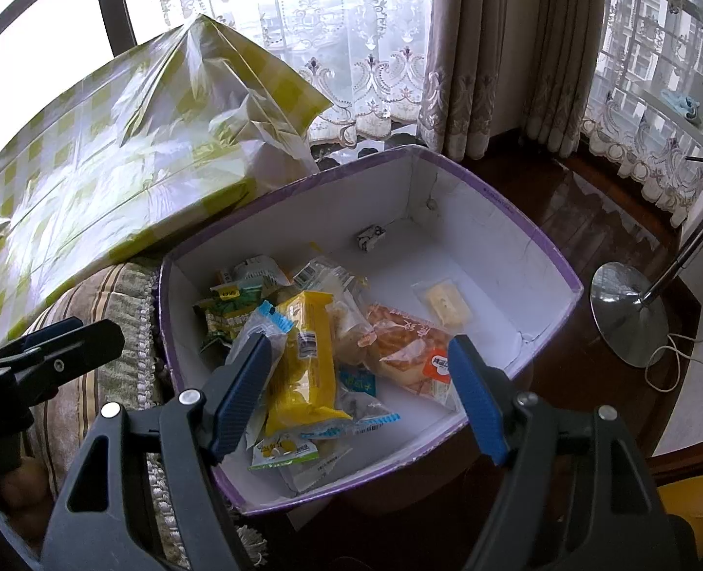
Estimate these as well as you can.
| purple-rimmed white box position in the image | column 502, row 230 |
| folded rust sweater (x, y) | can't see any folded rust sweater |
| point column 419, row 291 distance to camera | 0.338 metres |
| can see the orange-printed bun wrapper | yes |
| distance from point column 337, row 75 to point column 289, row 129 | 0.699 metres |
